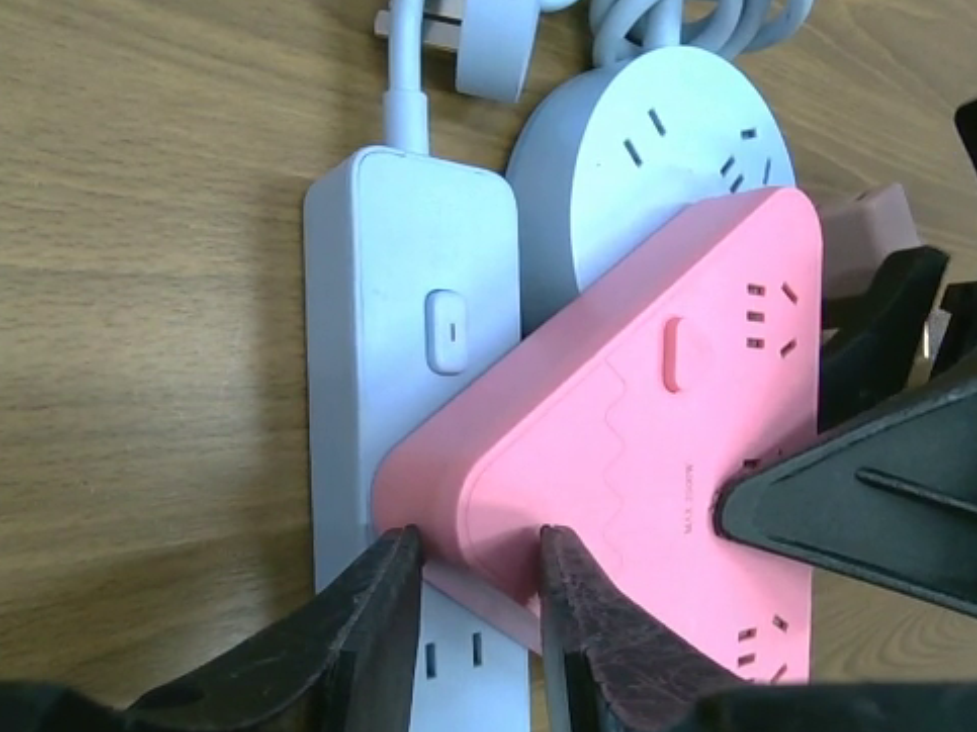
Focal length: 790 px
* **the white power strip seen at (411, 235) L/R:** left
* **L/R of the pink power strip seen at (672, 377) w.r.t. gripper:** right
* **tool tip to the pink power strip seen at (672, 377) along axis:** 4 cm
